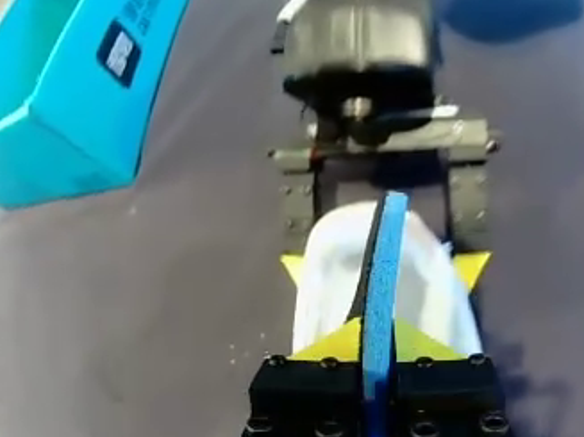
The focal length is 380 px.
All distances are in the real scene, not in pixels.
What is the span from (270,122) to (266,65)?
0.068m

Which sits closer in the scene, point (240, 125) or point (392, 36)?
point (392, 36)

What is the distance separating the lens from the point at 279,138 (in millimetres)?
311

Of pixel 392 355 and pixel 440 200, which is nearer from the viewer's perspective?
pixel 392 355

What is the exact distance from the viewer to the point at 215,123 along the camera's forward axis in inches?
13.41

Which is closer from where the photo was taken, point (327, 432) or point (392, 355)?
point (327, 432)

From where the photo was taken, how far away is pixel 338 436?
0.239 feet

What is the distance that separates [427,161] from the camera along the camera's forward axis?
263mm

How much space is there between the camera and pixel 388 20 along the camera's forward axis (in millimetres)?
129

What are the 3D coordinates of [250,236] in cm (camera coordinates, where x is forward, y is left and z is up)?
(29.3, 3.2, -1.4)

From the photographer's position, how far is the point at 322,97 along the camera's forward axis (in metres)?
0.159

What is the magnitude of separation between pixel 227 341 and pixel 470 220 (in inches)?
7.61

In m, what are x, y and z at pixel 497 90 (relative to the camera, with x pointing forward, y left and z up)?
(0.259, -0.163, 0.103)

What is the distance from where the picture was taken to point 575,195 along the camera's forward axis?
215 millimetres

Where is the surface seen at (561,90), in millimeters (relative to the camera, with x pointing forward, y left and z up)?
(239, -218, 104)

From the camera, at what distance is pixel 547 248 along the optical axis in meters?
0.215

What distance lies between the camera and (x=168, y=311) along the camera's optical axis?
0.980 feet

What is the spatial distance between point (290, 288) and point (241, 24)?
288mm

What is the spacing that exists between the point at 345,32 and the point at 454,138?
0.277 ft

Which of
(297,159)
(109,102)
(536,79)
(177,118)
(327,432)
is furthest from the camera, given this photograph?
(177,118)

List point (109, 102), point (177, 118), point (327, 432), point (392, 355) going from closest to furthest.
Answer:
point (327, 432), point (392, 355), point (109, 102), point (177, 118)

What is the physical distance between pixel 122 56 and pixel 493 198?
35.9 cm

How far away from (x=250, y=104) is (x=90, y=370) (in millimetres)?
301
